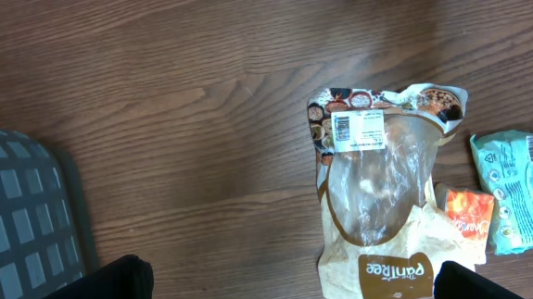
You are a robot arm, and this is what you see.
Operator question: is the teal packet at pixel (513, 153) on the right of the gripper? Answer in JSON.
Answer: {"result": true}
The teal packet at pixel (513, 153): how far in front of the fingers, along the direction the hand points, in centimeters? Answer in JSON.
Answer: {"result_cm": 20.2}
